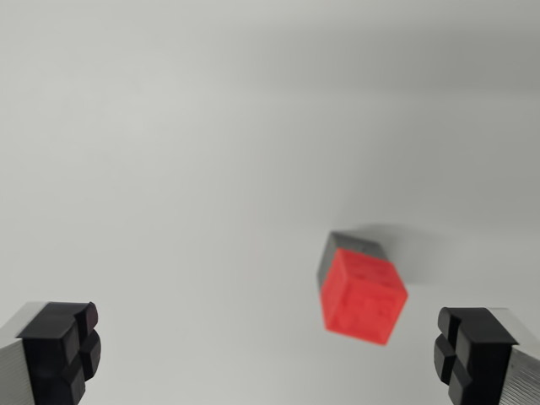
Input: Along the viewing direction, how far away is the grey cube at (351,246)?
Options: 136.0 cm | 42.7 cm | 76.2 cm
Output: 42.7 cm
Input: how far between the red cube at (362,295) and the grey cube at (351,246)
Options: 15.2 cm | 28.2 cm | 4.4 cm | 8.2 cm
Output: 8.2 cm
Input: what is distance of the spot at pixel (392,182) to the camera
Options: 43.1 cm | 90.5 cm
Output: 43.1 cm
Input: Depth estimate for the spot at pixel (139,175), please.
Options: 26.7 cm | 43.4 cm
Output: 43.4 cm
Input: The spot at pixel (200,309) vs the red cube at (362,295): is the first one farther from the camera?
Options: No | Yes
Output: Yes
